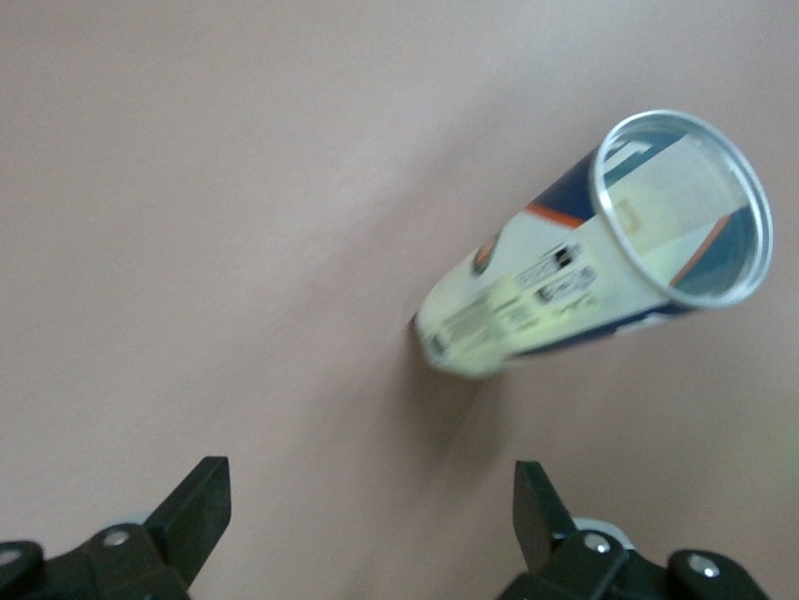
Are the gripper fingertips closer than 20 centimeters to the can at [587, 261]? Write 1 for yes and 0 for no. 1
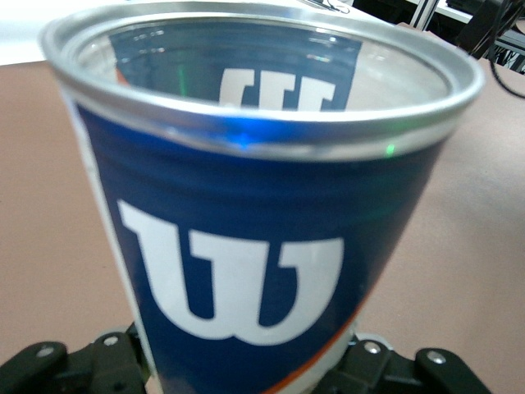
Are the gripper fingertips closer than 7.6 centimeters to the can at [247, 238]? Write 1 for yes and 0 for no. 0
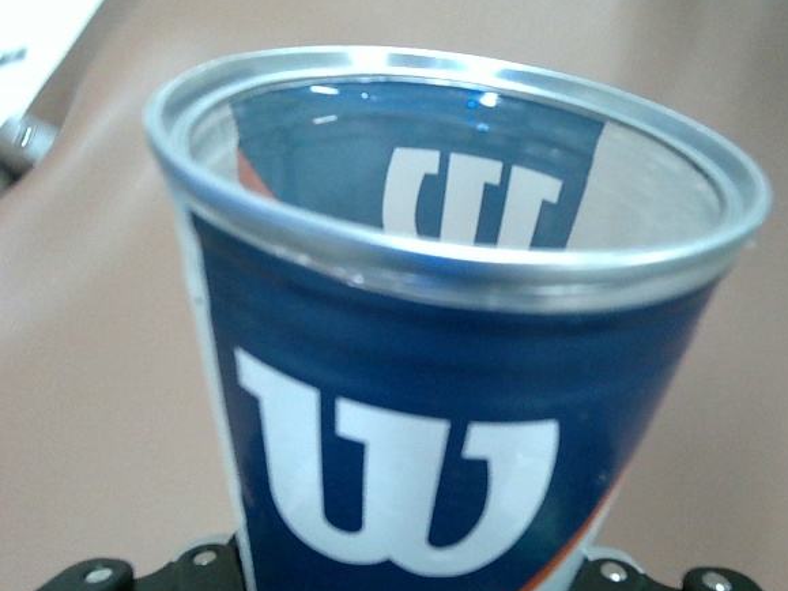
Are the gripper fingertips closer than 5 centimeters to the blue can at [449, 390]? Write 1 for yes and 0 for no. 0
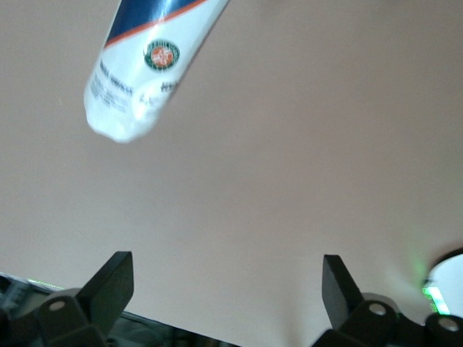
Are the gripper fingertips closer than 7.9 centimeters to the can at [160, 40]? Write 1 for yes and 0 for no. 0
